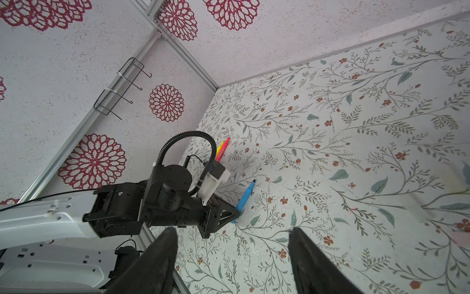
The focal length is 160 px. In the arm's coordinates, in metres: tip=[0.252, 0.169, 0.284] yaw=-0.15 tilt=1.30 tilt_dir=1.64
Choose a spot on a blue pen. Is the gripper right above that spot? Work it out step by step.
Blue pen: pixel (248, 191)
Spot straight below the gripper: (344, 278)
Offset right in the image ≈ -0.152 m
Offset up in the image ≈ 0.182 m
Image right, in the arm's axes = (cos(yaw), sin(yaw)) = (cos(-0.15), sin(-0.15)) = (0.989, -0.149)
Image up, in the arm's axes = (-sin(yaw), cos(yaw)) = (0.149, 0.989)
Move = offset right * image right + offset up * image up = -0.152 * (0.989, -0.149) + 0.182 * (0.149, 0.989) = (-0.123, 0.203) m
Goal = tip + move = (0.252, 0.169) + (-0.123, 0.203) = (0.129, 0.372) m
Length of the move = sqrt((-0.123)^2 + 0.203^2) = 0.237 m
Lined up (within 0.02 m)? 0.237 >= 0.02, so no
